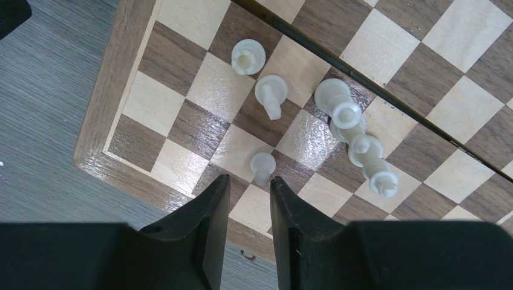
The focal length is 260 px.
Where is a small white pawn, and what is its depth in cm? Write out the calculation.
Position in the image: (262, 163)
Edges: (254, 171), (275, 164)
Span in the image = √((275 - 254)² + (171 - 164)²) = 22 px
True span ≈ 1.4 cm
Depth = focal length · true span / span in the image = 260 · 1.4 / 22 = 16.5 cm
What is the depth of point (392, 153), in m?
0.157
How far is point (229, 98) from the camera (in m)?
0.150
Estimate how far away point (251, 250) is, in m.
0.198
